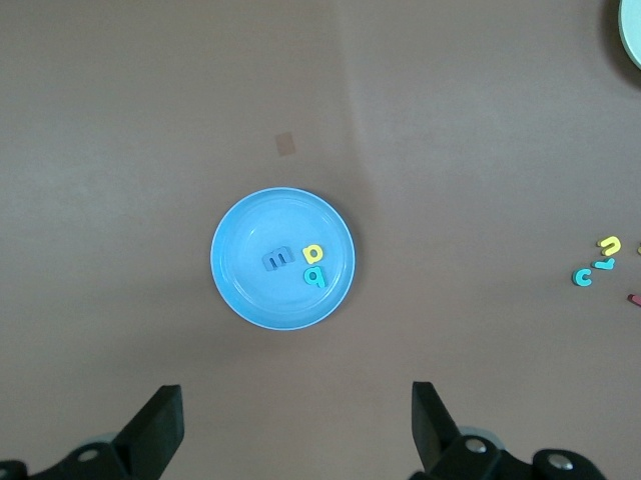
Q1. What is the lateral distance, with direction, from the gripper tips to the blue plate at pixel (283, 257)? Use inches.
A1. 1.8 in to the left

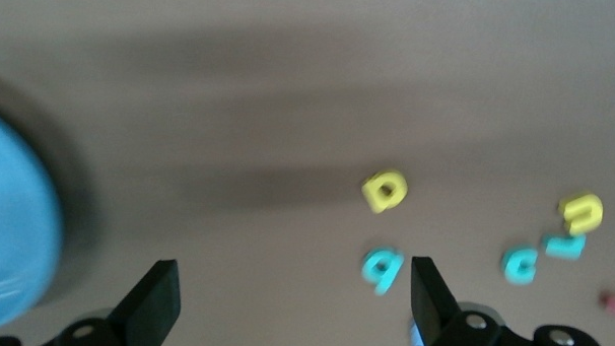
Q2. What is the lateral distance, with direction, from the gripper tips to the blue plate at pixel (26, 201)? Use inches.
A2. 7.8 in to the left

